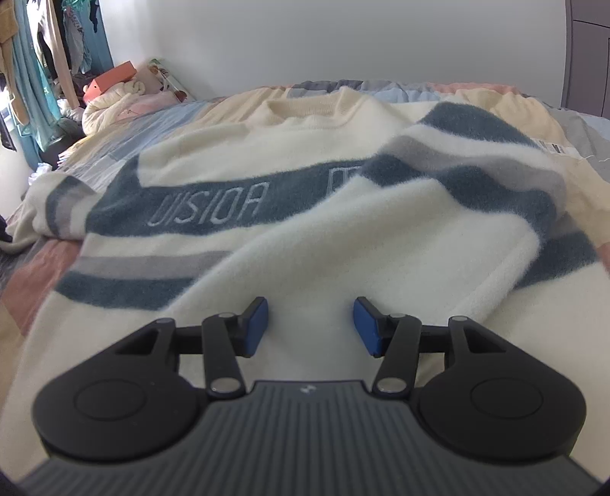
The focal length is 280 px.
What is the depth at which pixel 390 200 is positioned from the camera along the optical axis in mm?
179

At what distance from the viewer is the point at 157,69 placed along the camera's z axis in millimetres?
1487

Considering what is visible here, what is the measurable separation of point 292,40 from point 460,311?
5.261 feet

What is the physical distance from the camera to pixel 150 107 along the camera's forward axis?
1339mm

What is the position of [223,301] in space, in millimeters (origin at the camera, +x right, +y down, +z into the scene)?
(-48, 37, 153)

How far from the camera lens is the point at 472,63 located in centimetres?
109.2

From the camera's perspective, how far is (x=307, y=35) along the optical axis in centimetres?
124.5

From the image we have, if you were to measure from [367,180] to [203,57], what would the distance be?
5.833 feet

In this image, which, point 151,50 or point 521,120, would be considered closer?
point 521,120

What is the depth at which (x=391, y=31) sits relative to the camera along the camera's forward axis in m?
1.12

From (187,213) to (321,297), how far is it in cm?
18.1

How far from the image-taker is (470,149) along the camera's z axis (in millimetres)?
209

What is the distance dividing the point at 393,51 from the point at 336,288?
1486mm

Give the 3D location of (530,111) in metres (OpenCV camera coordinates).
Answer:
(0.407, -0.229, 0.366)

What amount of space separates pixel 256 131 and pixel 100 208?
9.74 inches

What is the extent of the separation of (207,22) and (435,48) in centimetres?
131.0

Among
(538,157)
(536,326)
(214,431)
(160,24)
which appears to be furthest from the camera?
(160,24)

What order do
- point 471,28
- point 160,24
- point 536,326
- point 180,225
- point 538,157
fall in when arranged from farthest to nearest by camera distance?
point 160,24, point 471,28, point 180,225, point 538,157, point 536,326

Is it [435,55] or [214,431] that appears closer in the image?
[214,431]

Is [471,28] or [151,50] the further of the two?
[151,50]

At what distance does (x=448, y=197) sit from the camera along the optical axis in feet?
0.58

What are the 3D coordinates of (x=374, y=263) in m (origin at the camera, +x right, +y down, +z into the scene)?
(0.037, 0.016, 0.159)

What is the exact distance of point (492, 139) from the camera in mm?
211
